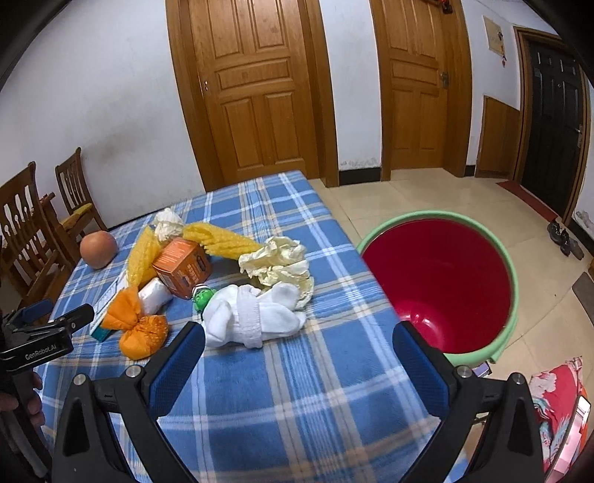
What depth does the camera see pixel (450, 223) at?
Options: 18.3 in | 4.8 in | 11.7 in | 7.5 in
11.7 in
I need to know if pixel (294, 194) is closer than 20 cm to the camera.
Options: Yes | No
No
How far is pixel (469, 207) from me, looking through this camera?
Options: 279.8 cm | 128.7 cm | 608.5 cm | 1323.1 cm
128.7 cm
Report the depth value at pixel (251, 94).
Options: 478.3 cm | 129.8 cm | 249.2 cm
129.8 cm
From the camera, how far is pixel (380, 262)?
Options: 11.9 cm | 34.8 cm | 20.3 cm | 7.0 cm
34.8 cm
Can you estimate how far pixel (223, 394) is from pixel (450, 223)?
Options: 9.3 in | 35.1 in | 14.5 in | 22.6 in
14.5 in
